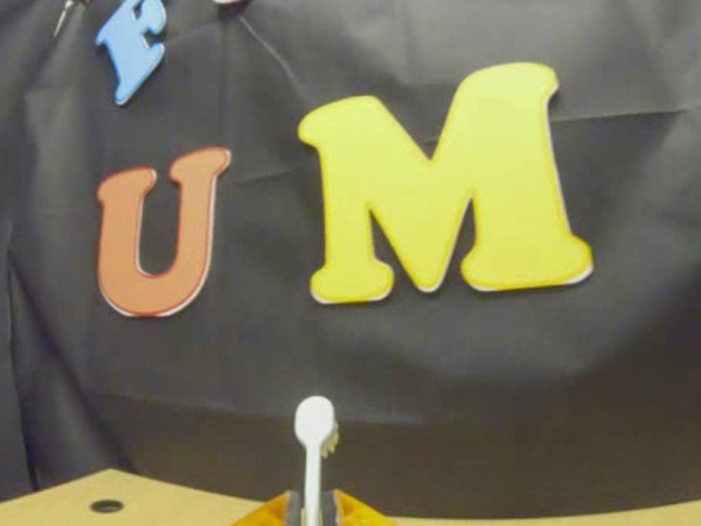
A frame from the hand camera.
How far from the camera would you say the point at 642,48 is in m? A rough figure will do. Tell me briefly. The depth is 0.48m.
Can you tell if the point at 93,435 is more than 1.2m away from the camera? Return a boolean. false
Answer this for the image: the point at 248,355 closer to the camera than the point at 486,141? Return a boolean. false
